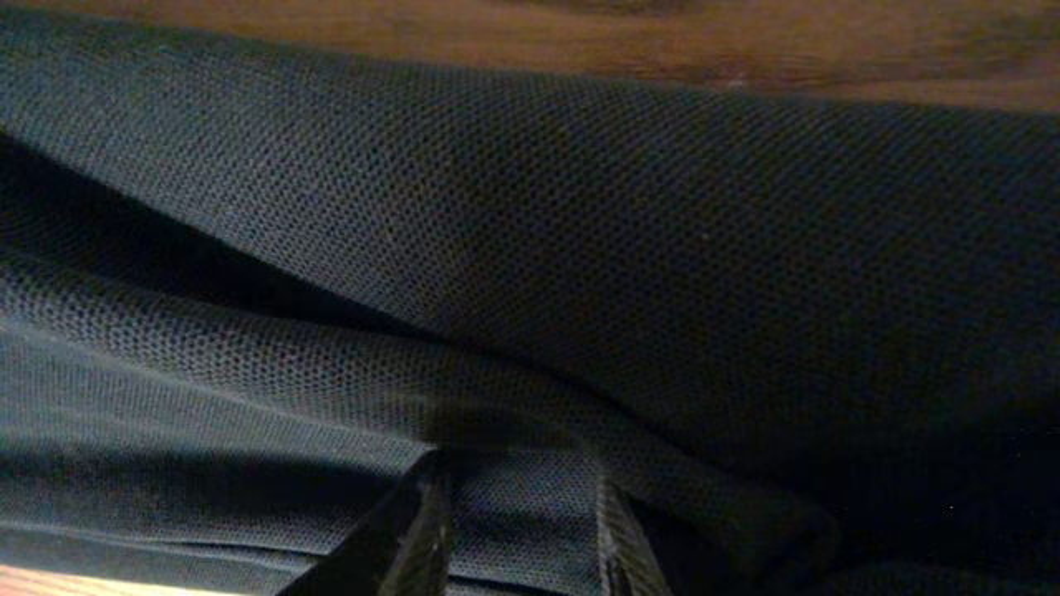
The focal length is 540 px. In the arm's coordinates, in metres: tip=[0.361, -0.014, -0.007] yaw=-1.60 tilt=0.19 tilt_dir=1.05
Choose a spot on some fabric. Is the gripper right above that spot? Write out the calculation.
Fabric: at (689, 292)
Spot straight below the gripper: (524, 492)
Gap right in the image ≈ 0.023 m
Gap up in the image ≈ 0.043 m
Image right, in the arm's axes = (cos(yaw), sin(yaw)) = (cos(-1.60), sin(-1.60)) = (-0.029, -1.000)
Image up, in the arm's axes = (-sin(yaw), cos(yaw)) = (1.000, -0.029)
Move = gap right × image right + gap up × image up = 0.023 × (-0.029, -1.000) + 0.043 × (1.000, -0.029) = (0.042, -0.024) m
Target = tip + move = (0.361, -0.014) + (0.042, -0.024) = (0.403, -0.038) m
Length of the move = √(0.042² + (-0.024)²) = 0.048 m
Lined up (within 0.02 m)? 0.048 ≥ 0.02, so no
